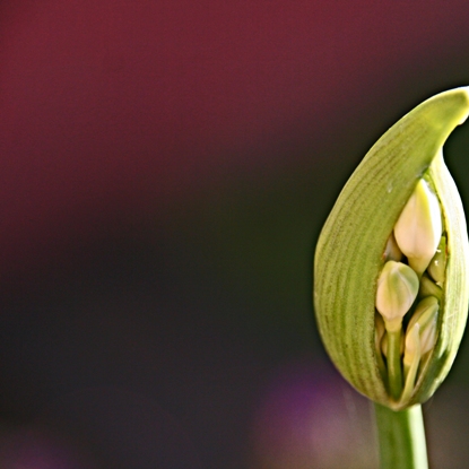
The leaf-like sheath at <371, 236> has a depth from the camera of 161 millimeters.
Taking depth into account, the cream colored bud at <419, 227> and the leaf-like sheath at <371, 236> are 8 millimeters apart.
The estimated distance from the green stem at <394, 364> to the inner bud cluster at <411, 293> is 13 millimeters.
